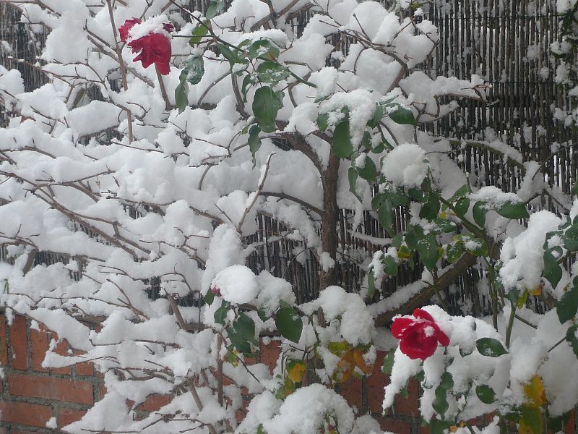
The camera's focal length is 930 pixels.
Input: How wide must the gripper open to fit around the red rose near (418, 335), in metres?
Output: Approx. 0.1 meters
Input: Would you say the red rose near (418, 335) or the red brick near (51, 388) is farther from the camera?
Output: The red brick
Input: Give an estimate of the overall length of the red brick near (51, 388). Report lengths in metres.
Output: Approx. 0.2 meters
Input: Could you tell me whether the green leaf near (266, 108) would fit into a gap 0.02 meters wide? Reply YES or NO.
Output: NO
